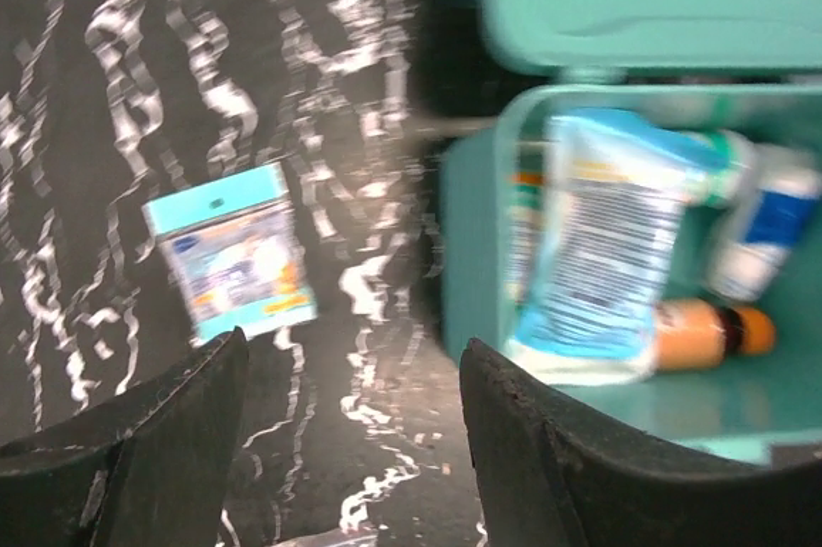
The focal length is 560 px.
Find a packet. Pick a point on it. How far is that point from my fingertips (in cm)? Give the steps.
Where the fingertips would meet: at (349, 340), depth ≈ 14.9 cm
Packet: at (617, 172), depth ≈ 26.7 cm
Ahead = object depth - fingertip depth = 26.7 - 14.9 = 11.8 cm
Right of the fingertips ≈ 12.7 cm
Down from the fingertips ≈ -6.5 cm
Distance = sqrt(ahead^2 + right^2 + down^2) = sqrt(11.8^2 + 12.7^2 + (-6.5)^2) = 18.5 cm
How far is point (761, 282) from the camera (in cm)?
33.2
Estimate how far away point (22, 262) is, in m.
0.331
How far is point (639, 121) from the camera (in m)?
0.262
